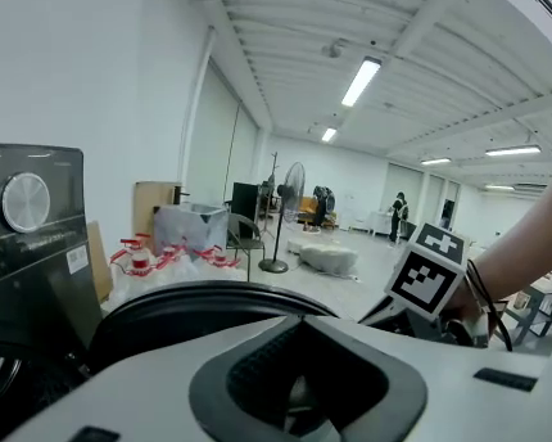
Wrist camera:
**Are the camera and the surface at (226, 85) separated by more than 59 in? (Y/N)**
Y

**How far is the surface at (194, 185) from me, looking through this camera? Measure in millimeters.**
Depth: 2541 mm.

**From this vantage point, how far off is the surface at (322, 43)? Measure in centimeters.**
Close to 180.5 cm.

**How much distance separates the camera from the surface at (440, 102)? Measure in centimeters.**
Its depth is about 214.0 cm.

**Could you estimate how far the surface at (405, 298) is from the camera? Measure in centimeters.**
It's about 16.7 cm away.

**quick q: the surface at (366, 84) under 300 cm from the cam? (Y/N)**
Y

